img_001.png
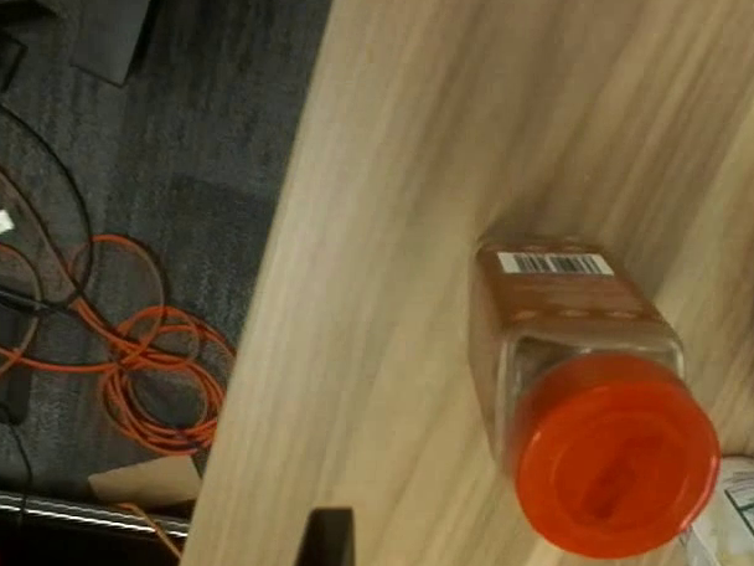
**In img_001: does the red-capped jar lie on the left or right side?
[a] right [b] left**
[a] right

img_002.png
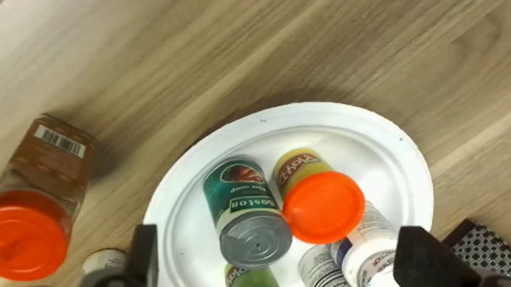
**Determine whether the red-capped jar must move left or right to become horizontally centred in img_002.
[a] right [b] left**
[a] right

